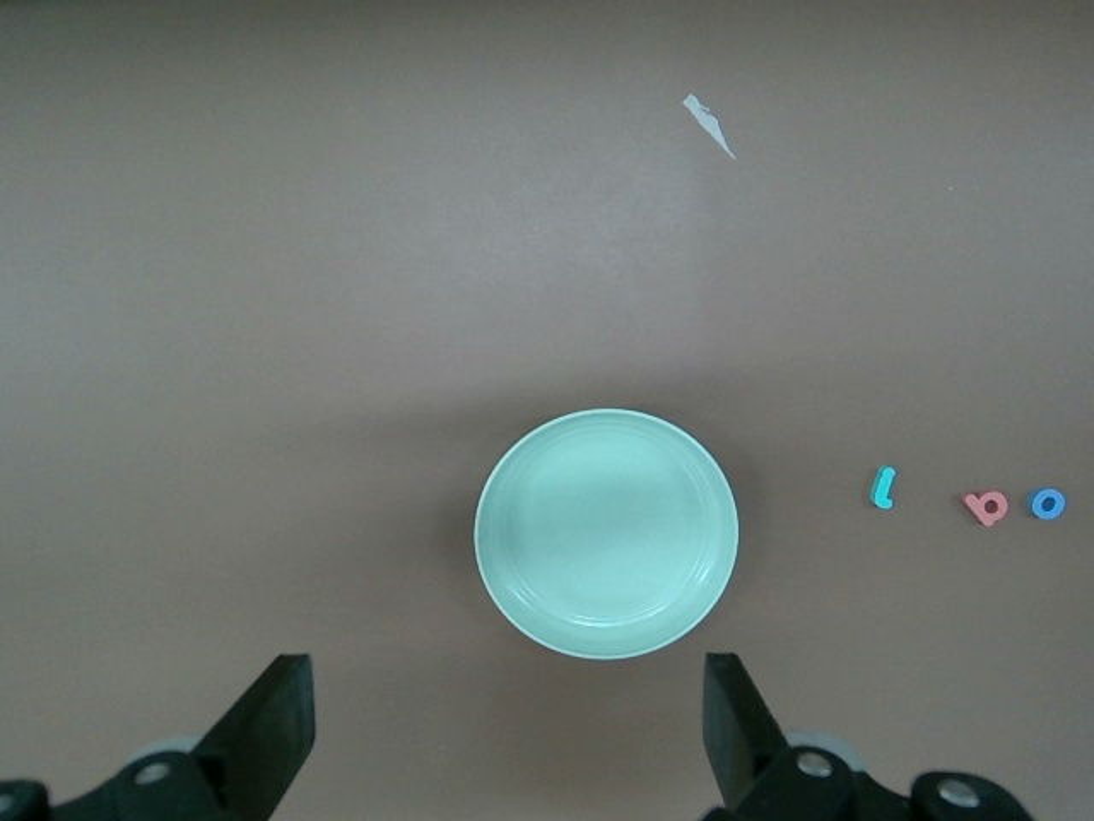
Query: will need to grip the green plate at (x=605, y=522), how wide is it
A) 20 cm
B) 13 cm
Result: A) 20 cm
